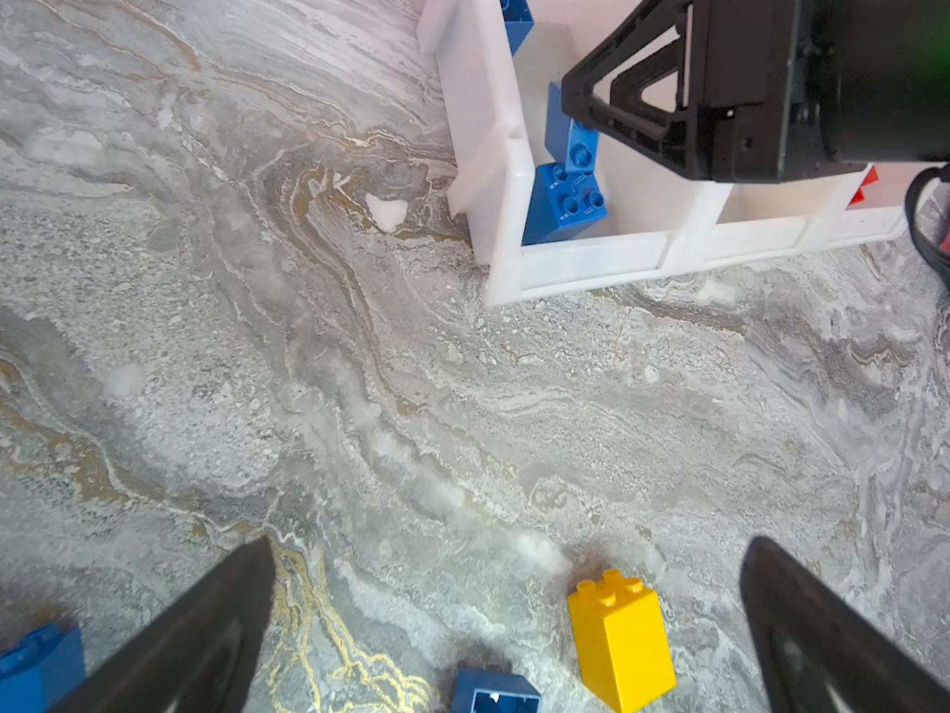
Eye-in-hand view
If the camera were focused on the blue brick seen at x=519, y=21, would switching to the blue lego seen at x=1, y=690 mean focusing nearer?
a: yes
b: no
a: yes
After a quarter turn clockwise of the image, which of the yellow lego seen at x=615, y=609 or the blue brick seen at x=519, y=21 lies closer to the left edge?
a: the yellow lego
b: the blue brick
a: the yellow lego
After rotating the picture a whole turn, is the yellow lego seen at x=615, y=609 on the left or right of the blue lego seen at x=1, y=690?
a: right
b: left
a: right
Which sideways direction, right or left, would bring the gripper nearer to the yellow lego seen at x=615, y=609 as the camera sees it?
a: right
b: left
a: right
Between the claim that the blue brick seen at x=519, y=21 is further left than the blue lego seen at x=1, y=690 and the claim that the blue lego seen at x=1, y=690 is further left than the blue brick seen at x=519, y=21, which is correct, the second claim or the first claim?
a: the second claim
b: the first claim
a: the second claim
Measuring in pixels up from the bottom edge of the photo, is the blue brick seen at x=519, y=21 at a lesser height than the blue lego seen at x=1, y=690?
a: no
b: yes
a: no
